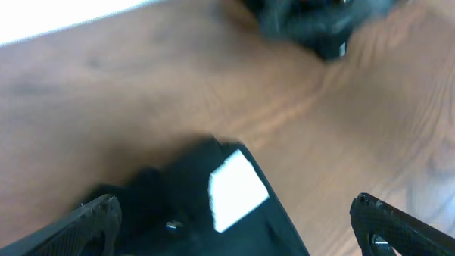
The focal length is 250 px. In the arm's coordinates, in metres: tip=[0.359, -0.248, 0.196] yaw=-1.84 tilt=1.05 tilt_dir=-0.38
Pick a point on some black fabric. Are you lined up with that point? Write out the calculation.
Black fabric: pixel (163, 198)
Spot straight below the gripper: (204, 246)
Gap right in the image ≈ -0.039 m
Gap up in the image ≈ 0.037 m
Image right, in the arm's axes = (cos(yaw), sin(yaw)) = (cos(-1.84), sin(-1.84)) = (-0.266, -0.964)
Image up, in the arm's axes = (-sin(yaw), cos(yaw)) = (0.964, -0.266)
Move = gap right × image right + gap up × image up = -0.039 × (-0.266, -0.964) + 0.037 × (0.964, -0.266) = (0.046, 0.028) m
Target = tip + move = (0.359, -0.248) + (0.046, 0.028) = (0.405, -0.220) m
Distance to move = √(0.046² + 0.028²) = 0.054 m
Lined up (within 0.02 m)? 0.054 ≥ 0.02, so no
